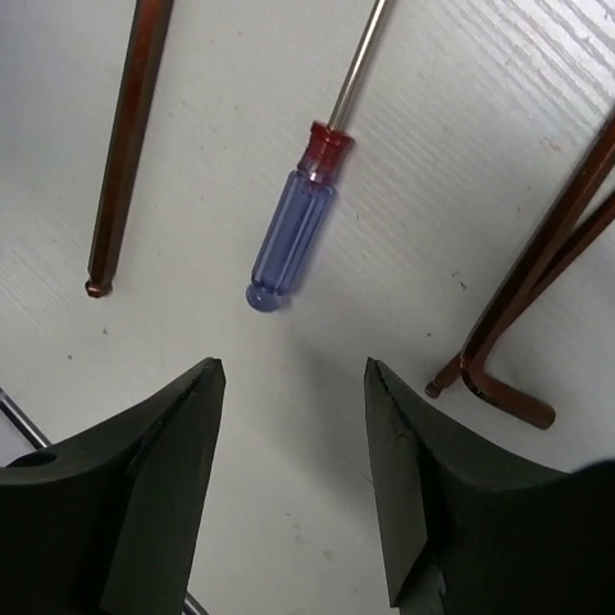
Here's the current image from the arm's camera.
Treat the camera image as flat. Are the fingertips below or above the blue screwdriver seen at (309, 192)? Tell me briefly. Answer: In the camera image, the fingertips are below the blue screwdriver seen at (309, 192).
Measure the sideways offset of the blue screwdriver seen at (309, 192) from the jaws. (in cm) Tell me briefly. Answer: 0.4 centimeters right or so.
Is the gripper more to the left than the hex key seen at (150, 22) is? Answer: No.
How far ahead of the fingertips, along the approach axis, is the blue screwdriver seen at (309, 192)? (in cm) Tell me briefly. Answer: About 6.3 centimeters along the axis.
